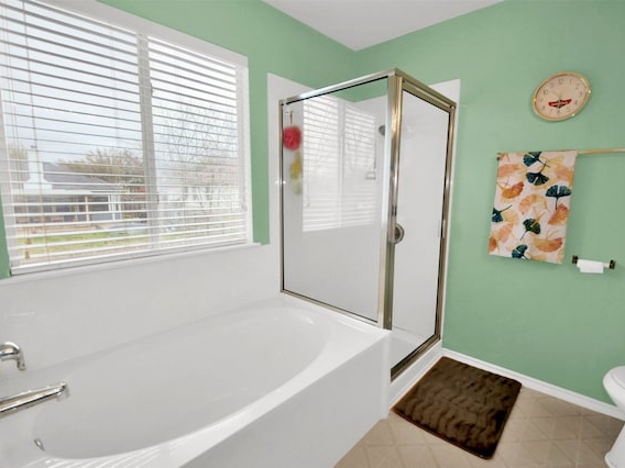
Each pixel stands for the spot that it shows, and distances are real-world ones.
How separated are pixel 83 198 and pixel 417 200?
6.56 ft

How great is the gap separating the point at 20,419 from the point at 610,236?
277 centimetres

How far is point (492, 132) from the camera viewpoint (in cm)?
206

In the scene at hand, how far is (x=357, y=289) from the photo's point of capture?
217cm

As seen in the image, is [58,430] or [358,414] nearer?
[58,430]

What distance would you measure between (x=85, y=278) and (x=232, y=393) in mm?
996

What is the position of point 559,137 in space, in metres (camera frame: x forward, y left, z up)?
(1.83, -1.45, 0.57)

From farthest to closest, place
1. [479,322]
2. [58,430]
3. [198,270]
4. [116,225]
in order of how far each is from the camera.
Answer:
[479,322] > [198,270] > [116,225] > [58,430]

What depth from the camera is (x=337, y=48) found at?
2511 mm

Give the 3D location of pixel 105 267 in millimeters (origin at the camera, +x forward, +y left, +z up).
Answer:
(1464, 989, -160)

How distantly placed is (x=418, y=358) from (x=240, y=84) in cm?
219

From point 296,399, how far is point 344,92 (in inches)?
70.7

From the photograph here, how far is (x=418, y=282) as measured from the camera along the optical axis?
2.35 m

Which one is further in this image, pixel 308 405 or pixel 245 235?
pixel 245 235

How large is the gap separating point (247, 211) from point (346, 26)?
61.1 inches

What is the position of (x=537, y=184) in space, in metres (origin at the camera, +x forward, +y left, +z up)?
(1.89, -1.37, 0.30)

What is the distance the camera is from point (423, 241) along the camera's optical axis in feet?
7.70

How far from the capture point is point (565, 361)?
1.93 m

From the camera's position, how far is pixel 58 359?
4.59 ft

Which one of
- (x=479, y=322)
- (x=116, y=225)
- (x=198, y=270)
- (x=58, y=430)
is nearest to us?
(x=58, y=430)

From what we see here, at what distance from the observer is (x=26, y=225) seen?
1.30 m

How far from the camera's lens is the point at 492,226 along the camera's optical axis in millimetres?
2085

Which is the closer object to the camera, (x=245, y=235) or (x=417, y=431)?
(x=417, y=431)
